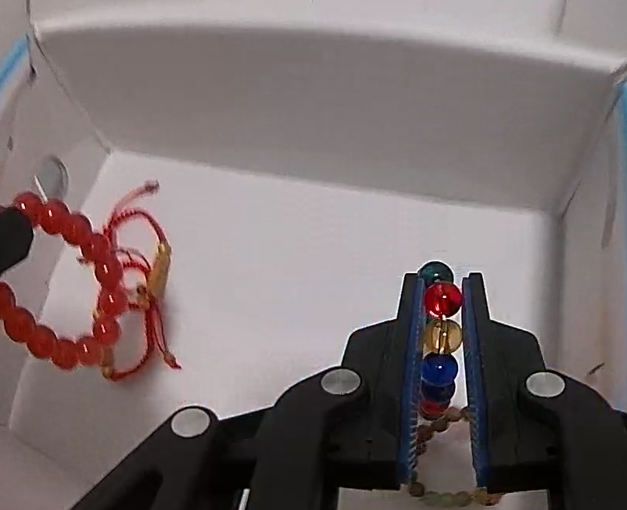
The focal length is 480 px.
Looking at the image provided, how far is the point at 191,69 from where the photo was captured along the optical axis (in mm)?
237

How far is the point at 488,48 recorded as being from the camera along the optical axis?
0.558 ft

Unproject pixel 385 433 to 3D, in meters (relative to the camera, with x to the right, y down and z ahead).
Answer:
(0.010, 0.028, 0.072)

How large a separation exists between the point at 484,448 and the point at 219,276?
0.768ft

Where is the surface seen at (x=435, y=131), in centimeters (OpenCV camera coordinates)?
(5.8, -6.0, 22.4)

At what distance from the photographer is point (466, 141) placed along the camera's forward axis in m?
0.223

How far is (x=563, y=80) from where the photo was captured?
16.8 centimetres

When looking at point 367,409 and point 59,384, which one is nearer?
point 367,409

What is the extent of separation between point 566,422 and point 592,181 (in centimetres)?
16.6

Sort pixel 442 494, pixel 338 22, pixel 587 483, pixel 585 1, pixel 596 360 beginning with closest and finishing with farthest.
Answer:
1. pixel 587 483
2. pixel 596 360
3. pixel 338 22
4. pixel 442 494
5. pixel 585 1

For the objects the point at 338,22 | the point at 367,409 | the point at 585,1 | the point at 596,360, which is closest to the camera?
the point at 367,409

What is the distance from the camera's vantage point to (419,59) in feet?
0.612

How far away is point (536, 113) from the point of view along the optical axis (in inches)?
7.49

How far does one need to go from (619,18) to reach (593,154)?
7.0 centimetres

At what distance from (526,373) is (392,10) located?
37.8 cm

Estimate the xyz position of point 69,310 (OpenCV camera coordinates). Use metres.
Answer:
(-0.169, 0.043, 0.298)

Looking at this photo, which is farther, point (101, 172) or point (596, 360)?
point (101, 172)

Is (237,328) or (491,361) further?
(237,328)

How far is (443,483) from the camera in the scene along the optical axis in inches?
8.38

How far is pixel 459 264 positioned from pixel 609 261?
10.8 centimetres

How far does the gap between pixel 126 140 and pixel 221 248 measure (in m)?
0.115

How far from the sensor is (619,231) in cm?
14.5

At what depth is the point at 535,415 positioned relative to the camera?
68 mm
